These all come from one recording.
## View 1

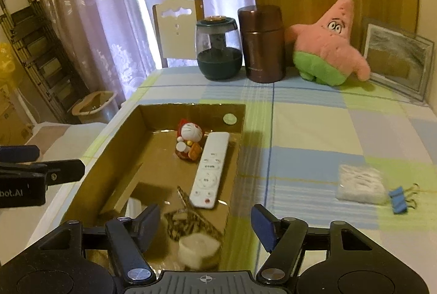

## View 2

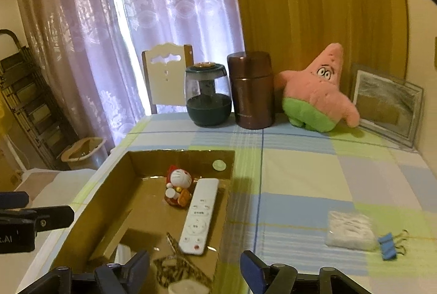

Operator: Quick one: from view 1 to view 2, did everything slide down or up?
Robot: Down
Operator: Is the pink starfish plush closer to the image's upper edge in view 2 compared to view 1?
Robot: No
